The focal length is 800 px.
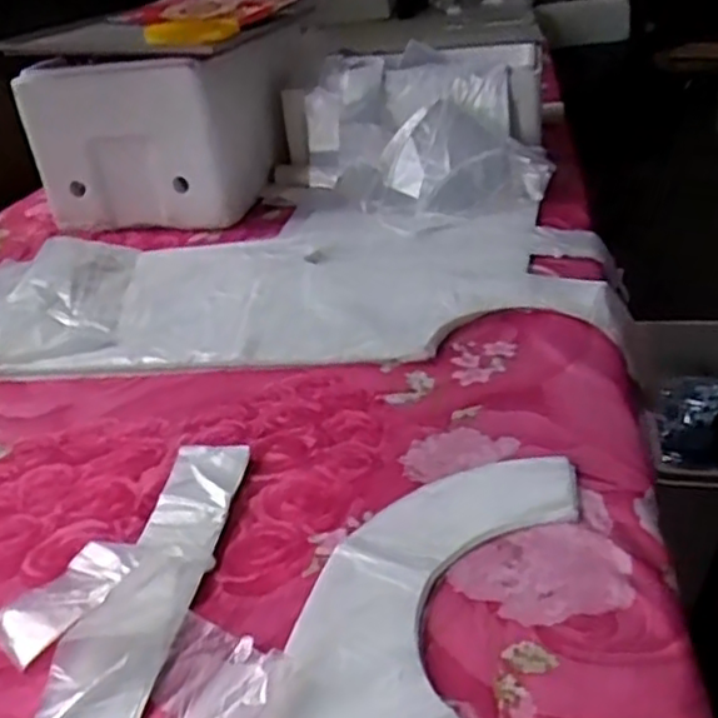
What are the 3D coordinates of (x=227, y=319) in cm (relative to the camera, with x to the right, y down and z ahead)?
(-13.9, -4.2, 85.0)

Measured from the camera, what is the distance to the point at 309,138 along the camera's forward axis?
1.195 metres

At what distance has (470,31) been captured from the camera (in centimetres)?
258.0

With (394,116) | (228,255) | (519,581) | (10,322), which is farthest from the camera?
(394,116)

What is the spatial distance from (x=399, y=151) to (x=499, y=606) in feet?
2.397

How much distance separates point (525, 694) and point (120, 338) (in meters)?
0.557

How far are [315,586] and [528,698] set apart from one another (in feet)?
0.471

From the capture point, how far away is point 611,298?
816 mm

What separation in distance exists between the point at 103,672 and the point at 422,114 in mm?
843

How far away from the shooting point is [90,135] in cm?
103.9

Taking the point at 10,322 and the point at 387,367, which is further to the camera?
the point at 10,322

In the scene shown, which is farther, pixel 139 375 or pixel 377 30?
pixel 377 30

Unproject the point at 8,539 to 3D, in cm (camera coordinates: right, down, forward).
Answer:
(-25.6, 13.2, 59.7)

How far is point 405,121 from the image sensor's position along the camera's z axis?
110.0 cm

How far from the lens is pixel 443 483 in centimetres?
59.4

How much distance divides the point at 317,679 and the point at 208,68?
2.535 ft

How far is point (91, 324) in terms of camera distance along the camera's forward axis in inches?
33.94

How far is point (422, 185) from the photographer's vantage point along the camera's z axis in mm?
1068

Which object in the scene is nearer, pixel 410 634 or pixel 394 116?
pixel 410 634

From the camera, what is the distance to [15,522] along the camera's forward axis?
2.015ft

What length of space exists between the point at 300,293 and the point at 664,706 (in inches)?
22.06

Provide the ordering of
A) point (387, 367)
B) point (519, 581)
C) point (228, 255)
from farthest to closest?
point (228, 255) → point (387, 367) → point (519, 581)

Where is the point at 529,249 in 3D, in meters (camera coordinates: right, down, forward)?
(0.200, -0.128, 0.934)
